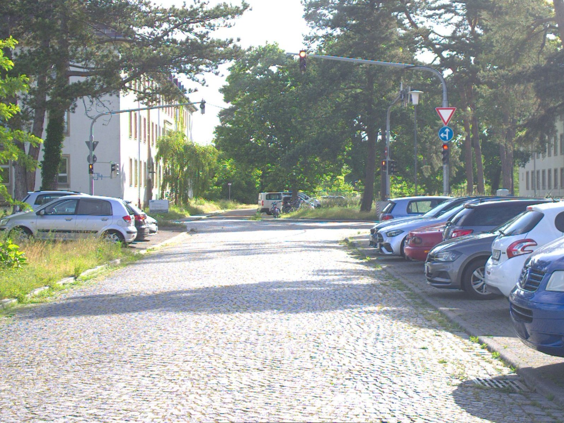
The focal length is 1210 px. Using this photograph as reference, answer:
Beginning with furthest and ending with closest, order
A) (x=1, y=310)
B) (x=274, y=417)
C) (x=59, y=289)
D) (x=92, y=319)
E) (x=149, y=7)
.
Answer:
1. (x=149, y=7)
2. (x=59, y=289)
3. (x=1, y=310)
4. (x=92, y=319)
5. (x=274, y=417)

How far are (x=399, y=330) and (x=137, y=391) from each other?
17.0ft

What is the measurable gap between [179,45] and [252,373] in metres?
43.1

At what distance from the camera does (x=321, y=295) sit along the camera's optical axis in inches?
726

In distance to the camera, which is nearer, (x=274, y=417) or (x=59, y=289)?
(x=274, y=417)

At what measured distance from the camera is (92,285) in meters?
21.2

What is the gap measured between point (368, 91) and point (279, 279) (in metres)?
56.5

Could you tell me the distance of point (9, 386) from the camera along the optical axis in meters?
9.82

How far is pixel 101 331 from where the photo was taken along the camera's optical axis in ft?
44.8

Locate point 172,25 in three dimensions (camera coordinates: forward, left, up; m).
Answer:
(54.43, 4.94, 8.35)

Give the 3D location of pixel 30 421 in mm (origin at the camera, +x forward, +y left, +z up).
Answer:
(8207, 1708, -1414)

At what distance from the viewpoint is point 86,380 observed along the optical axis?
10.0m

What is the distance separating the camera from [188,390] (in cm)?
947

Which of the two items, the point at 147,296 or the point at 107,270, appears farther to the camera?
the point at 107,270

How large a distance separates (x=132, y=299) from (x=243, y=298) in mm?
1655

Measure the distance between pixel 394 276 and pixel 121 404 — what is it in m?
15.0

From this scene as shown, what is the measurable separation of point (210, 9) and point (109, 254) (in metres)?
29.2

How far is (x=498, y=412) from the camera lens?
29.6ft

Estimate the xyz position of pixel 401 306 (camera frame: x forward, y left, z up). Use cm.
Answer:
(1700, -168, -133)

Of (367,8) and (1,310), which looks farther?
(367,8)

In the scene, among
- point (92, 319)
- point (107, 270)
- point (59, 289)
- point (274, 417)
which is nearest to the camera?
point (274, 417)

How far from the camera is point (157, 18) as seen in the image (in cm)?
5487

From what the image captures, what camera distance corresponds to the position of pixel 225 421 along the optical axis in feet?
27.1
